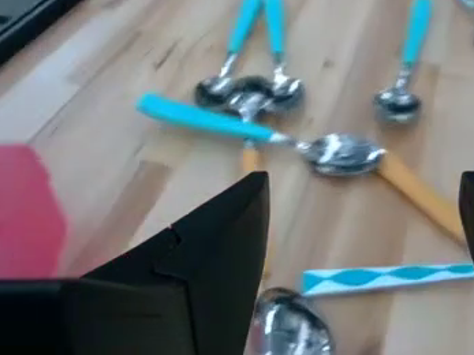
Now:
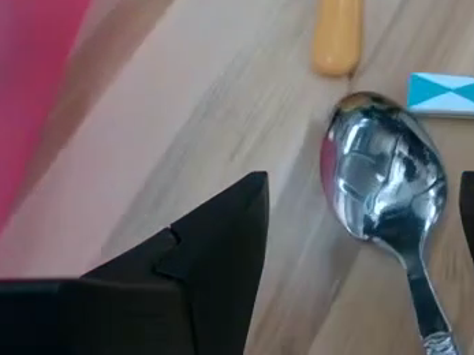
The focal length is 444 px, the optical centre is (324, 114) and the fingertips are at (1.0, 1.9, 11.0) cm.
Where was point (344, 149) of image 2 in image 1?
[266, 330]
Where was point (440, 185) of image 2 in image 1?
[330, 343]
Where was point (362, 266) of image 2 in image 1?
out of view
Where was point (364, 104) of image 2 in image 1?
[274, 295]
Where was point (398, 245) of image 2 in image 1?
out of view
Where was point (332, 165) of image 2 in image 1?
[260, 343]
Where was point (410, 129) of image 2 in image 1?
[306, 307]
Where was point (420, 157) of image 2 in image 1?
[315, 326]
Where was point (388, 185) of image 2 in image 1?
[296, 349]
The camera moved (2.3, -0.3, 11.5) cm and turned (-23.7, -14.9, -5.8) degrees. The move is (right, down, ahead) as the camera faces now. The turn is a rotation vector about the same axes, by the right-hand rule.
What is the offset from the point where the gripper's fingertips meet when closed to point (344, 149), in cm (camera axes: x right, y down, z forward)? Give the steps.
Same point in image 1: (266, 330)
Lens distortion: small
Without the rotation = (266, 330) rotated by (23.7, 14.9, 5.8) degrees = (373, 130)
Shift in x = 373 - 344 = 29 px
Pixels from centre = 373 - 324 = 49 px
Depth = (focal length · move right - pixels from centre · move ahead) / shift = (444 · 2.3 - 49 · 11.5) / 29 = (1021.2 - 563.5) / 29 = 457.7 / 29 = 15.8 cm
Right of the camera = (x - centre x) · depth / focal length = (344 - 324) · 15.8 / 444 = 0.7 cm
Down from the camera = (y - centre y) · depth / focal length = (149 - 114) · 15.8 / 444 = 1.2 cm
Offset = (right, down, depth) - fingertips = (0.7, 1.2, 15.8) - (1.0, 1.9, 11.0) = (-0.3, -0.7, 4.8) cm
Between the fingers? no
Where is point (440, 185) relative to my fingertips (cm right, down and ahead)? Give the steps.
Same point in image 1: (330, 343)
Lens distortion: small, but the point shifts too little to triangulate reliably
Depth by eye ≈ 14.7 cm
Right of the camera = (x - centre x) · depth / focal length = (440 - 324) · 14.7 / 444 = 3.8 cm
Down from the camera = (y - centre y) · depth / focal length = (185 - 114) · 14.7 / 444 = 2.4 cm
Offset = (right, down, depth) - fingertips = (3.8, 2.4, 14.7) - (1.0, 1.9, 11.0) = (2.8, 0.5, 3.7) cm
Between the fingers? no
